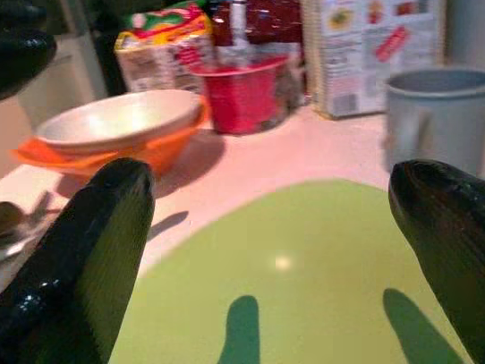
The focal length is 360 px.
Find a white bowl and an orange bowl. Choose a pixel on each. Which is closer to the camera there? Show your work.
White bowl: pixel (74, 133), depth ≈ 40.1 cm
Orange bowl: pixel (160, 153), depth ≈ 33.2 cm
Comparison: 33.2 < 40.1
Closer: orange bowl
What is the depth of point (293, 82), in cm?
48.2
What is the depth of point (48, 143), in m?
0.31
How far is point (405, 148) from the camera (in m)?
0.25
